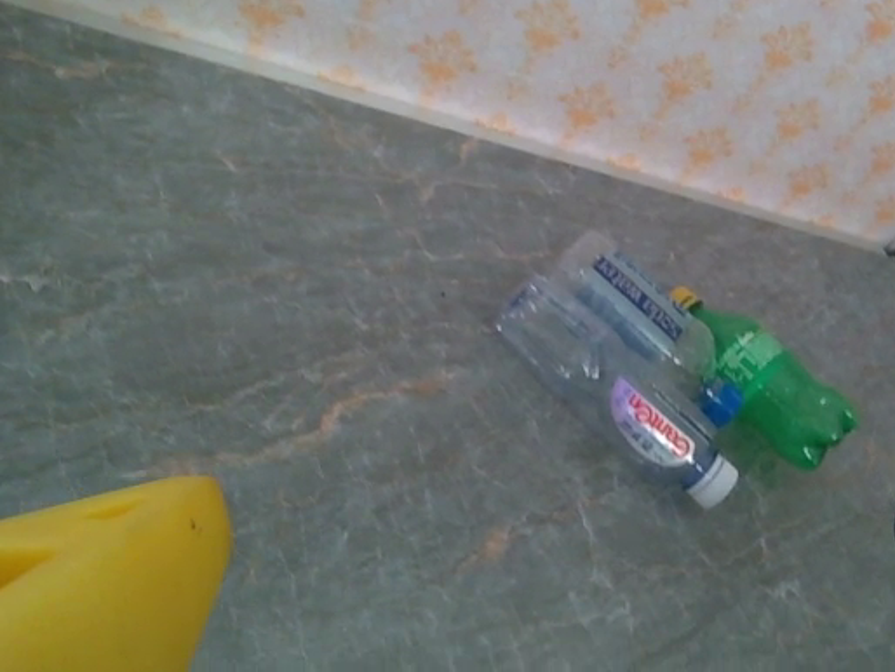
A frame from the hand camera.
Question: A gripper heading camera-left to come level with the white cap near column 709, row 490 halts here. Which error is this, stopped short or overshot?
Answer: Overshot.

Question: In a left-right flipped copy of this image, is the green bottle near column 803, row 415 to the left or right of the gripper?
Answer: Left.

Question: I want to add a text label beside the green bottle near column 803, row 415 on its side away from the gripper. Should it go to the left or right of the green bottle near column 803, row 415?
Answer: Right.

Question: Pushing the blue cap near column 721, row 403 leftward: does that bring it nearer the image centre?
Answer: Yes.

